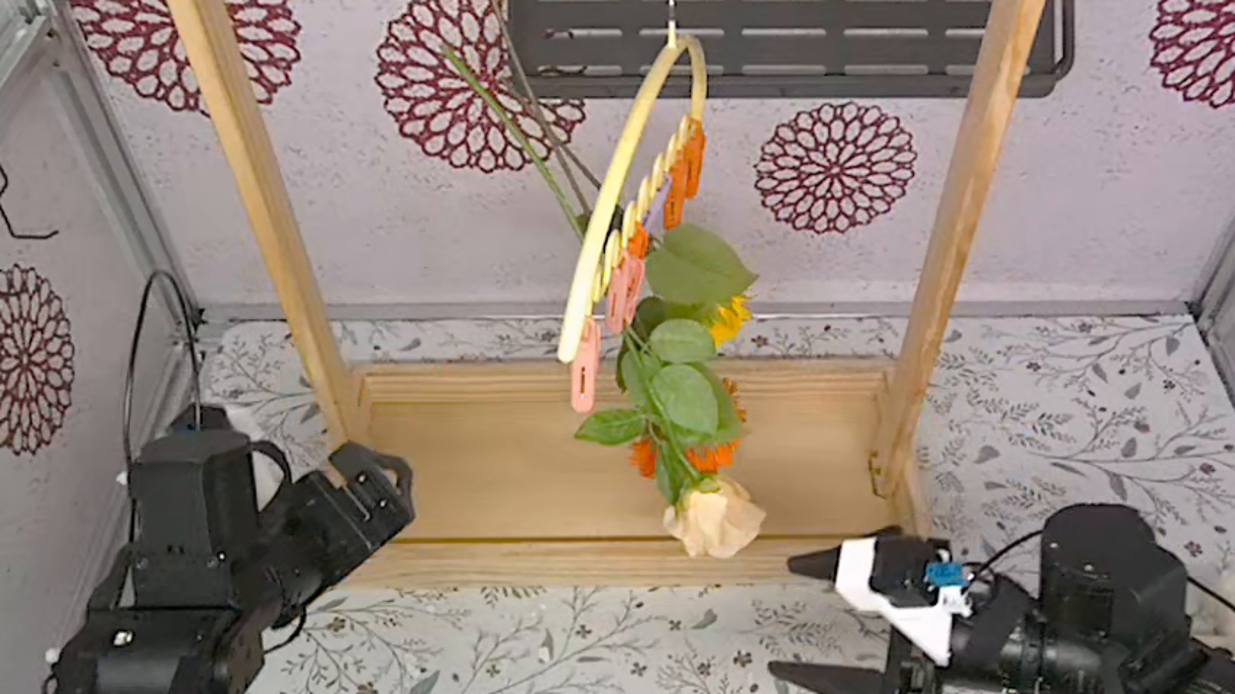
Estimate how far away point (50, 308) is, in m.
1.024
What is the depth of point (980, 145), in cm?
74.4
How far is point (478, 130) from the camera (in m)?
1.110
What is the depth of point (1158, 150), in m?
1.130
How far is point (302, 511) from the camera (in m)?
0.689
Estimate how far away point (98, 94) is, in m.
1.045
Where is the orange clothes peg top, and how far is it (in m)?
(693, 152), 0.958 m
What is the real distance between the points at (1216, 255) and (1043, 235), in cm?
20.0
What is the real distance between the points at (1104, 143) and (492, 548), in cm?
75.0
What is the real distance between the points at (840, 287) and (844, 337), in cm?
8.0
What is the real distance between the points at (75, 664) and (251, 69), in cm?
69.3
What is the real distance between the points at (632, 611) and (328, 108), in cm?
57.7
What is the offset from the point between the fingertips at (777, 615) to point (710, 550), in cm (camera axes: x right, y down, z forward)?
-3.4, -2.4, 14.1
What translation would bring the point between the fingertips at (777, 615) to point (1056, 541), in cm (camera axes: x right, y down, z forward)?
13.1, -6.0, -11.8
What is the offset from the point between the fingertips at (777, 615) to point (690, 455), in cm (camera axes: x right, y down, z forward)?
-4.9, -9.5, 15.8
